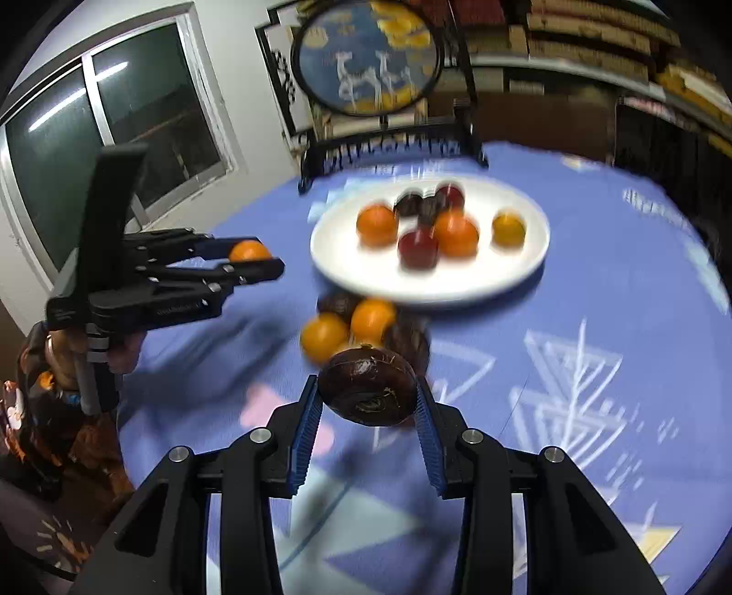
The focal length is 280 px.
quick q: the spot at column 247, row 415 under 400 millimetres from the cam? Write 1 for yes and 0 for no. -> 1
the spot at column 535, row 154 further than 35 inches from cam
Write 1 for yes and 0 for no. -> 0
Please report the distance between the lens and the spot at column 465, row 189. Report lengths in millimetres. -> 348 millimetres
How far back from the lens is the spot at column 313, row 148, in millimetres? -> 538 millimetres
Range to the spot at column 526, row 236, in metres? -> 0.259 metres
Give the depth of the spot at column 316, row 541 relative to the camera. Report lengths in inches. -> 4.7 inches
